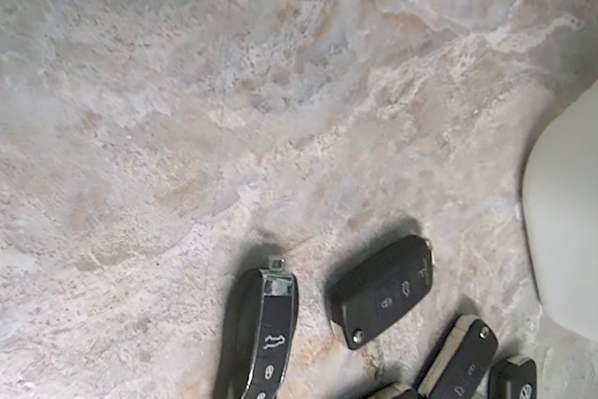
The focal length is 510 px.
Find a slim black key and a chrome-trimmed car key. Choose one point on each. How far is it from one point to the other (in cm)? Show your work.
Slim black key: pixel (370, 299), depth ≈ 23.9 cm
Chrome-trimmed car key: pixel (260, 327), depth ≈ 20.8 cm
Offset across the image ≈ 5.4 cm
Depth offset = 23.9 − 20.8 = 3.1 cm
Straight-line distance = √(offset across the image² + depth offset²) = √(5.4² + 3.1²) = 6.2 cm
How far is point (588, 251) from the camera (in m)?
0.28
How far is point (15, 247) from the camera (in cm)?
17.3
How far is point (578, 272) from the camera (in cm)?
29.8
